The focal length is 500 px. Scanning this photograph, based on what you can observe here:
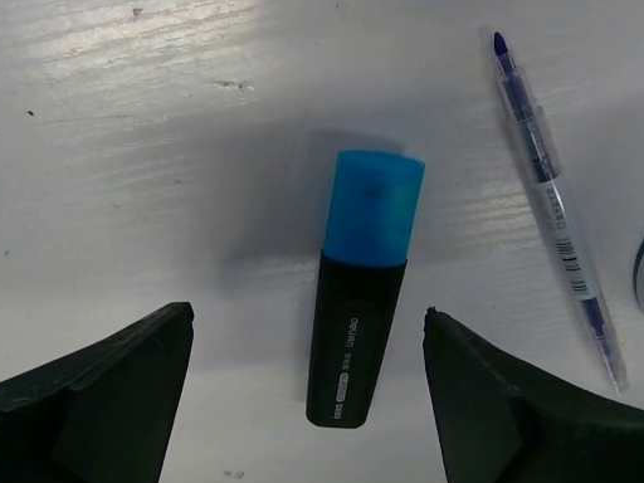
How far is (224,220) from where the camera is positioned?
0.161 meters

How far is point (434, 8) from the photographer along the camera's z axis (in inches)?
5.40

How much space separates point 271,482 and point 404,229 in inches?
5.29

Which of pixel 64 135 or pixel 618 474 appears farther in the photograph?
pixel 64 135

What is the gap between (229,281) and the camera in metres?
0.170

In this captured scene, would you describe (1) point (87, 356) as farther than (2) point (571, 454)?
Yes

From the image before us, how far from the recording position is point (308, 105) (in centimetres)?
14.7

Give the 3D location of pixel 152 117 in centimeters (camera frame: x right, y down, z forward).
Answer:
(-5.0, -3.6, 14.7)

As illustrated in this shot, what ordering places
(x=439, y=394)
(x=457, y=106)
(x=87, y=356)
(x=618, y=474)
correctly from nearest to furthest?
(x=618, y=474) < (x=87, y=356) < (x=439, y=394) < (x=457, y=106)

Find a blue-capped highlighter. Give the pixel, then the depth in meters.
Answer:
[362,291], 0.155 meters

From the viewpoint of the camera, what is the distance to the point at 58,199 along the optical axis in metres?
0.157

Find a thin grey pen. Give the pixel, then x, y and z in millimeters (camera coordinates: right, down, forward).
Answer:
(551, 203), at (74, -12, 159)

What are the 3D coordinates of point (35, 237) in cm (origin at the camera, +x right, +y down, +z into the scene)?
(-9.4, -0.1, 16.2)

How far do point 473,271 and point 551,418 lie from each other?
0.108 meters

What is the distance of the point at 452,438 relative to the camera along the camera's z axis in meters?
0.112

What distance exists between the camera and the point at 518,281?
0.173 meters

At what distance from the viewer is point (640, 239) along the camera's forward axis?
0.168 meters

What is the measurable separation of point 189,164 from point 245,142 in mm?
19

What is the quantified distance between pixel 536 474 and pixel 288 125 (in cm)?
11.3
